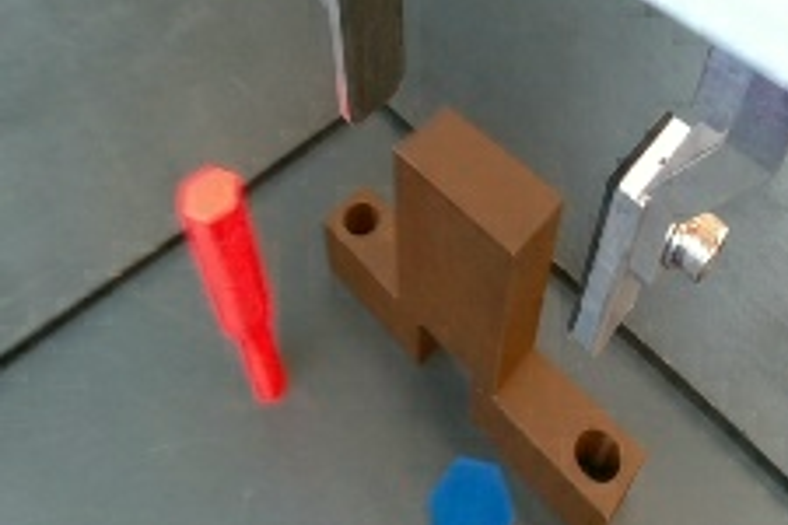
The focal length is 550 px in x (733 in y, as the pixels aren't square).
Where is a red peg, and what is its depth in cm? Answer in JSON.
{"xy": [211, 208], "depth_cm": 19.7}
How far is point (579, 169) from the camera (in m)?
0.304
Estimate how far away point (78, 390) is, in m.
0.275
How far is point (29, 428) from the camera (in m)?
0.264
